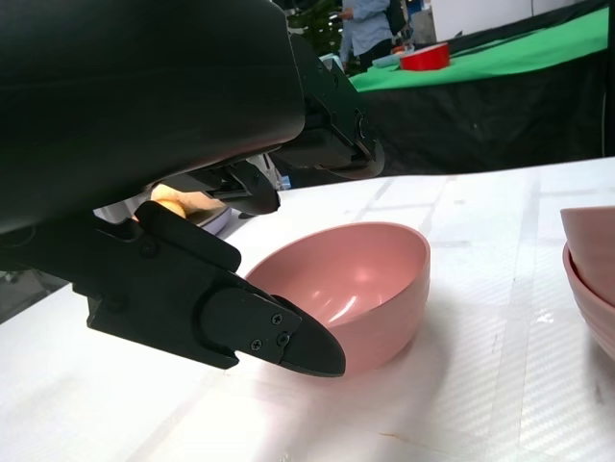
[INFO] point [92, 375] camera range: 29.4cm.
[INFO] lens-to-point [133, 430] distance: 22.7cm.
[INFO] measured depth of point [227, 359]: 9.3cm.
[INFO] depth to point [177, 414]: 22.8cm.
